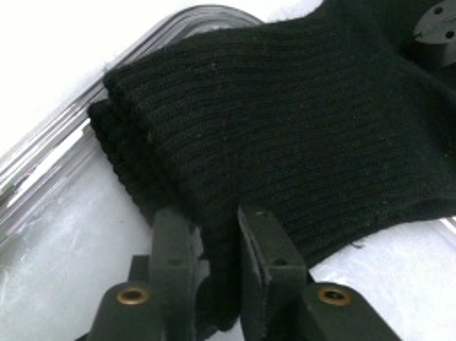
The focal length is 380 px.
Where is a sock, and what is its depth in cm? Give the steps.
Position in the image: (283, 117)
Endpoints: (250, 28), (353, 239)
Apparent size = √((353 − 250)² + (239 − 28)²) = 235 px
Physical size ≈ 6.8 cm
Distance from the camera = focal length × physical size ÷ apparent size = 380 × 6.8 ÷ 235 = 11.0 cm
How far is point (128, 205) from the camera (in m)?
0.105
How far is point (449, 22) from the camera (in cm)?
15.2
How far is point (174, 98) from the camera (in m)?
0.096
